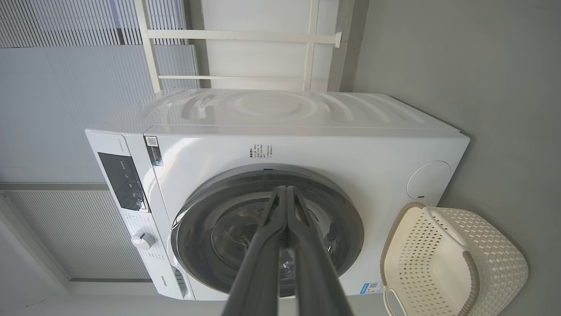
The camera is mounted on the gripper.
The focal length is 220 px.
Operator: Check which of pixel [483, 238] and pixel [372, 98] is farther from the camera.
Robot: Pixel [372, 98].
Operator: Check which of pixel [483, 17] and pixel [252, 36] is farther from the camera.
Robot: Pixel [252, 36].
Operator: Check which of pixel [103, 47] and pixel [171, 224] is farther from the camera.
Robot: Pixel [103, 47].
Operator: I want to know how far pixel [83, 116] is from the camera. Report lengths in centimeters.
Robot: 101.8 centimetres.
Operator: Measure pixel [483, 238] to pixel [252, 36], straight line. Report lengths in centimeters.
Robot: 84.6 centimetres.
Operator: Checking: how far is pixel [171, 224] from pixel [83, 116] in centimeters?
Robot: 94.6 centimetres.
